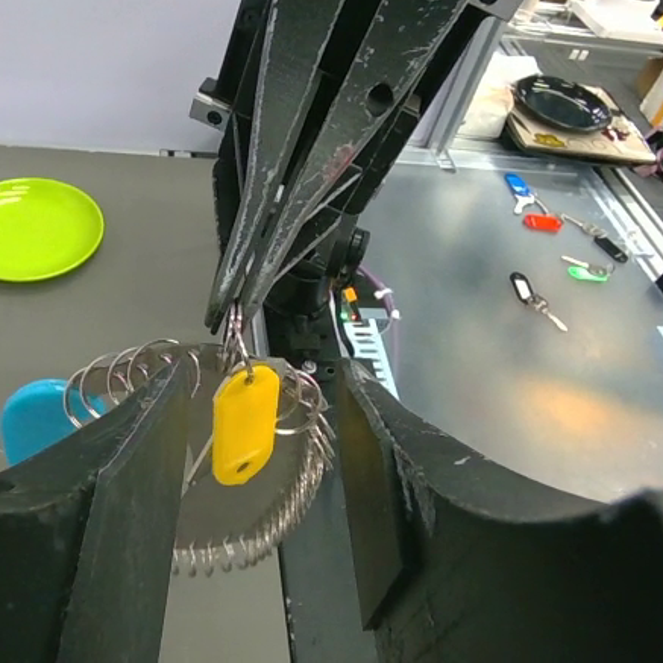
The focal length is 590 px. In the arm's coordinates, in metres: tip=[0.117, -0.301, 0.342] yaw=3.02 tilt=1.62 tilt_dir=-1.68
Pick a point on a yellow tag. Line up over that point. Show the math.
Yellow tag: pixel (246, 404)
Where the gripper would land: (246, 448)
Error right in the picture ≈ -0.002 m
Error up in the picture ≈ 0.007 m
Picture right, in the arm's axes = (cos(yaw), sin(yaw)) = (cos(3.02), sin(3.02)) = (-0.993, 0.121)
Picture up, in the arm's axes = (-sin(yaw), cos(yaw)) = (-0.121, -0.993)
Move = error right × picture right + error up × picture up = -0.002 × (-0.993, 0.121) + 0.007 × (-0.121, -0.993) = (0.001, -0.007) m
Target = tip + move = (0.117, -0.301) + (0.001, -0.007) = (0.118, -0.308) m
Distance to move = √(0.001² + (-0.007)²) = 0.007 m
Lined up already (within 0.02 m)? 0.007 < 0.02, so yes
